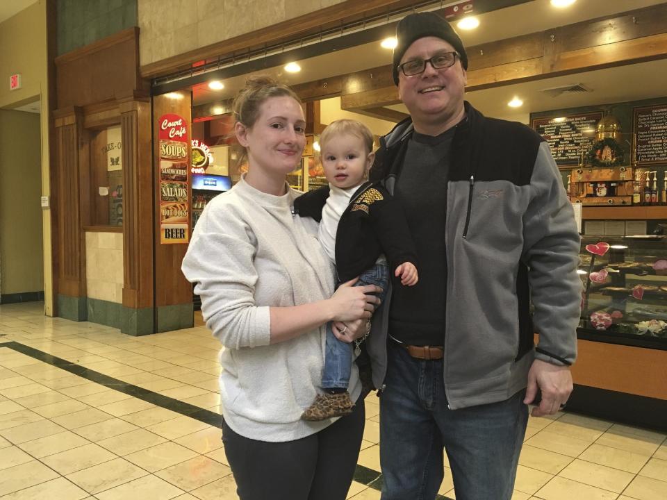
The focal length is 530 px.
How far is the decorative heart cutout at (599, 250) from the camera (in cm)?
399.6
